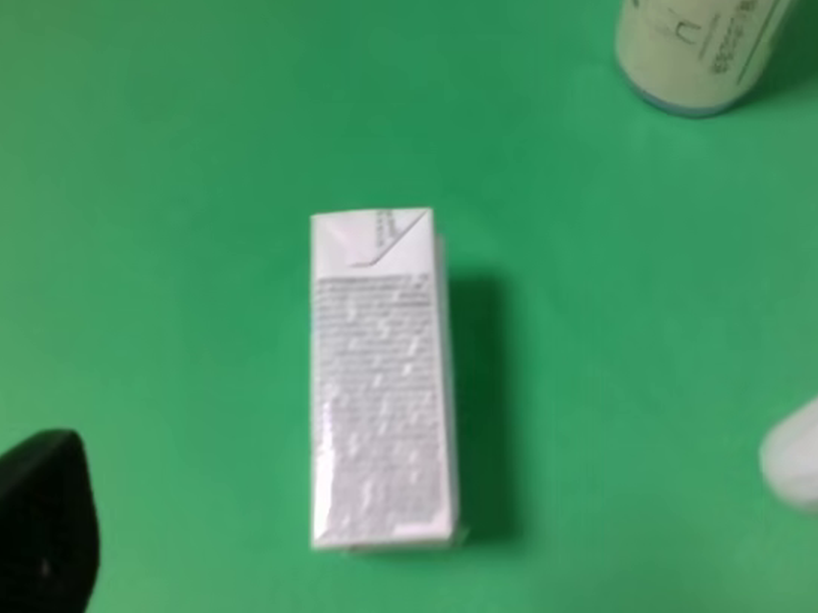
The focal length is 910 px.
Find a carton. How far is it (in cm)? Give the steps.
Location: (380, 376)
Edge pixels: (385, 210), (385, 546)
Size in the image = 546 - 210 = 336 px
True size ~ 10.4 cm
Distance from the camera = focal length * true size / size in the image = 910 * 10.4 / 336 = 28.2 cm
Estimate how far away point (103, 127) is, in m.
0.394
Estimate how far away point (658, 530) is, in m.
0.323
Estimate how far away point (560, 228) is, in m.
0.370
